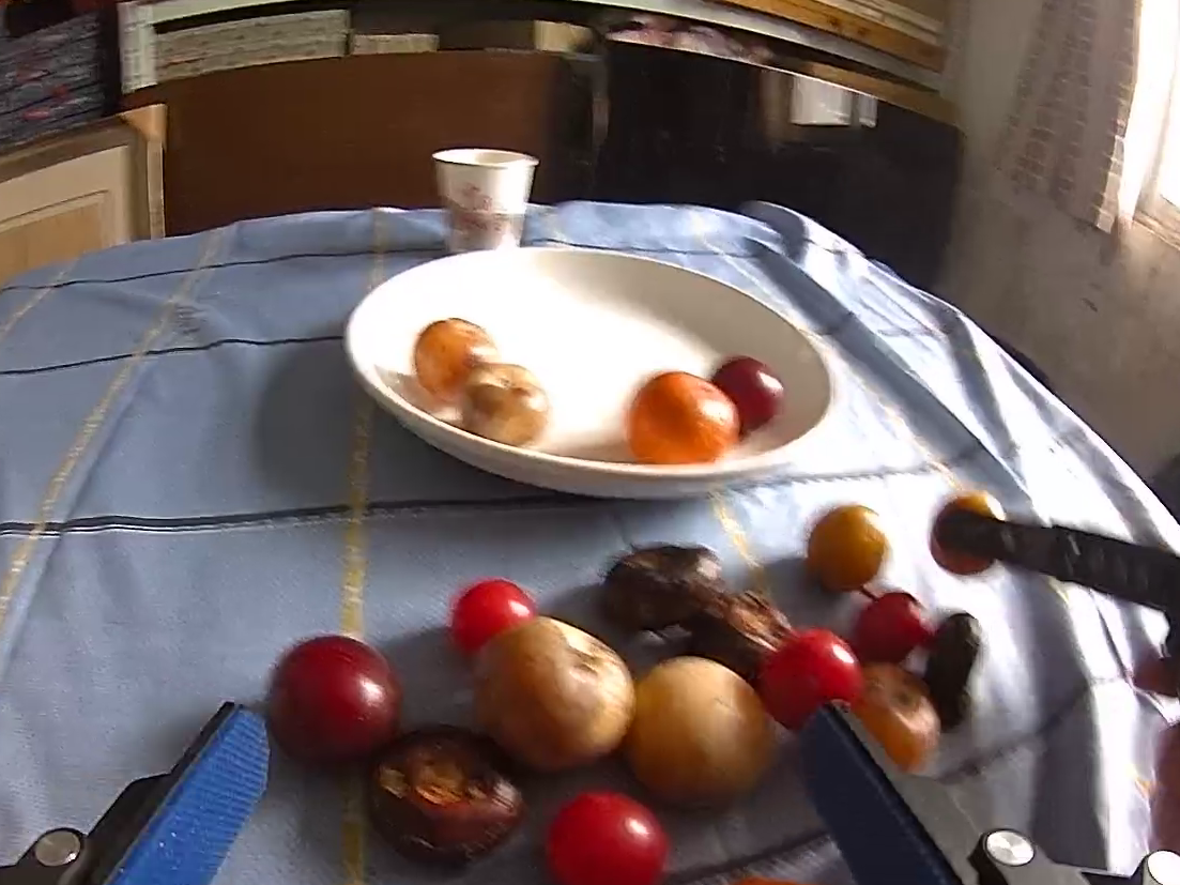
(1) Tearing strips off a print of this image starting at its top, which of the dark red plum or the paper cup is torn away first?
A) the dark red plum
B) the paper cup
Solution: B
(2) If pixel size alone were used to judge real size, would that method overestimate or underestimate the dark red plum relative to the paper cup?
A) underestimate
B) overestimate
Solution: B
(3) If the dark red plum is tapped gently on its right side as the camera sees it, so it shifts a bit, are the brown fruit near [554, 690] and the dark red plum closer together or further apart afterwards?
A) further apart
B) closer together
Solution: A
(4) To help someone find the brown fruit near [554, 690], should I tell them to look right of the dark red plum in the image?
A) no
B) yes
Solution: B
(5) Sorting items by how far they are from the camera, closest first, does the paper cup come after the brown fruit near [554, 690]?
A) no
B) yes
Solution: B
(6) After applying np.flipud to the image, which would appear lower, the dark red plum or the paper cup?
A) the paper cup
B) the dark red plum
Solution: A
